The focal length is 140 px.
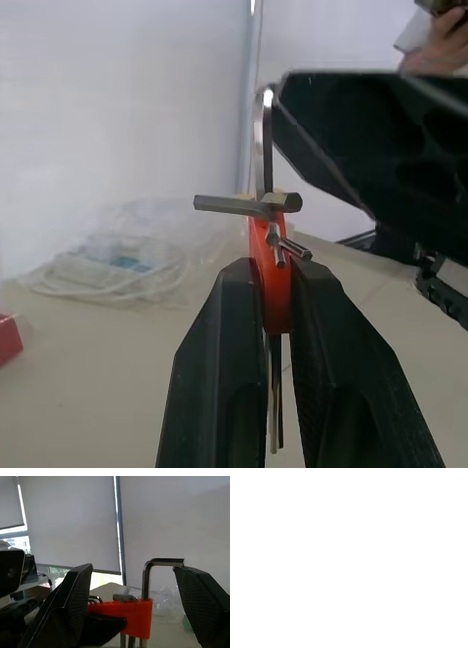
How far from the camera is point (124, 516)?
797 mm

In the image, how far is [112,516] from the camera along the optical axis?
0.845m

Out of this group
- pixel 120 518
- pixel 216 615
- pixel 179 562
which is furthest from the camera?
pixel 120 518

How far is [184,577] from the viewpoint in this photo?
0.290ft

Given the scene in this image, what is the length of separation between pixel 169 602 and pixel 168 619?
6.8 centimetres

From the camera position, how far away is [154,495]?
2.190 feet

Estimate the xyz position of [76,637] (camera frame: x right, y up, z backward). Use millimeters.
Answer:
(-19, -38, -71)

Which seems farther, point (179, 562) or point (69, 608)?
point (179, 562)

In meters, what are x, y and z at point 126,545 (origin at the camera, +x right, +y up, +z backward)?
(0.076, 0.099, -0.843)

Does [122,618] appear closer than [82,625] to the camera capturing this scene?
No

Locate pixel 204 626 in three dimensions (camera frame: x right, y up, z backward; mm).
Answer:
(45, -32, -69)

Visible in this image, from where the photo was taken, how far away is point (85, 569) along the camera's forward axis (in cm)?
8.7

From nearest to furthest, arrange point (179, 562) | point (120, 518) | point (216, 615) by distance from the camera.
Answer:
point (216, 615), point (179, 562), point (120, 518)

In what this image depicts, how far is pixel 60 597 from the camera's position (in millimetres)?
63

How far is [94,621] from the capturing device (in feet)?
0.394

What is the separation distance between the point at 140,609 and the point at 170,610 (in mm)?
419

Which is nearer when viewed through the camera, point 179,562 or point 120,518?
point 179,562

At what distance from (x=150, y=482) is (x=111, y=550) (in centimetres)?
43.3

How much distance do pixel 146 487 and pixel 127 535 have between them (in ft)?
0.873

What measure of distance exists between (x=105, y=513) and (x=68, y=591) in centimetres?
85.9

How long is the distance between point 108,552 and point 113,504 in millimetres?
298

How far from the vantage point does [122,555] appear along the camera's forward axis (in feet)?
2.857

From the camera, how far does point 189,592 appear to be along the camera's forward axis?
0.268 feet
